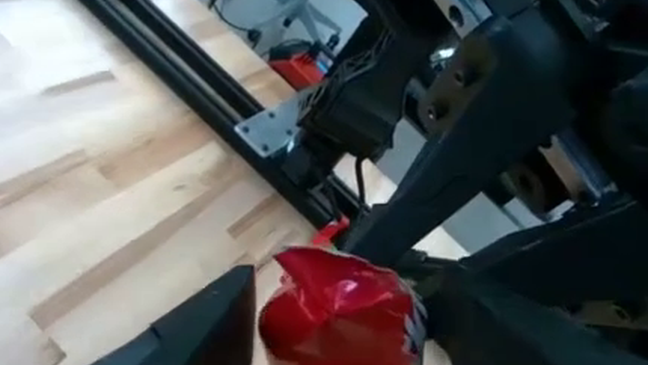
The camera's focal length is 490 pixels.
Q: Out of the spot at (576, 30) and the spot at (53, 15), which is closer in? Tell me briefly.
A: Looks like the spot at (576, 30).
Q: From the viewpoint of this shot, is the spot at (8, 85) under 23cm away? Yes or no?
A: No.
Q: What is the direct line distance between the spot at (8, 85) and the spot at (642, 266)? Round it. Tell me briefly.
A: Around 50cm, point to point.
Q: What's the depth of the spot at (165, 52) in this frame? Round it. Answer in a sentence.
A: It's about 57cm away.
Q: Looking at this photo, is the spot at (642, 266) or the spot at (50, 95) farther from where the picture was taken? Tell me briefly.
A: the spot at (50, 95)
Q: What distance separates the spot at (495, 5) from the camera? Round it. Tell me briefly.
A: Looks like 13cm.
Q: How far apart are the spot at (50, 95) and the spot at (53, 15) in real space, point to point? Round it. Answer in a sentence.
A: That's roughly 13cm.
